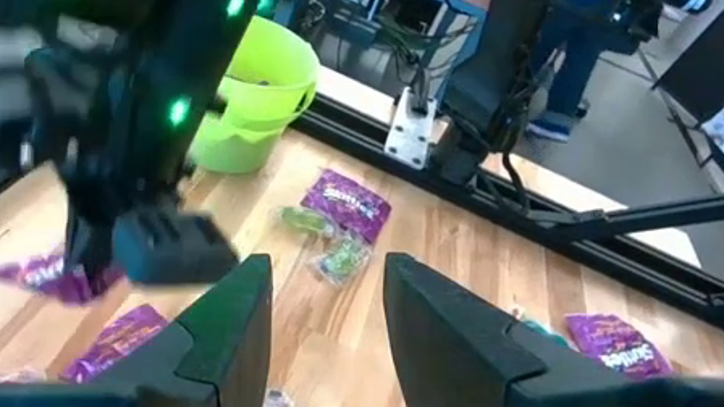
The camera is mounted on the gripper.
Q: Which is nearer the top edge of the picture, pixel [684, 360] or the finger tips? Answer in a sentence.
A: The finger tips are closer to the top edge than pixel [684, 360].
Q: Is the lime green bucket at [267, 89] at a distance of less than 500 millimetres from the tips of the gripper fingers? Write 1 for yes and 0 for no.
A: 1
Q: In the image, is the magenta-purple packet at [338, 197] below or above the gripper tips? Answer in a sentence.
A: In the image, the magenta-purple packet at [338, 197] is above the gripper tips.
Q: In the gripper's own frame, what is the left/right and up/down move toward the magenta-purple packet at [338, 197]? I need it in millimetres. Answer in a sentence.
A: To center the magenta-purple packet at [338, 197] on the tool axis, the gripper moves 43 millimetres to the right and 142 millimetres down.
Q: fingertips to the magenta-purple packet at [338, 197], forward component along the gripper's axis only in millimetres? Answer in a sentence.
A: The approach depth from the fingertips to the magenta-purple packet at [338, 197] is about 418 millimetres.
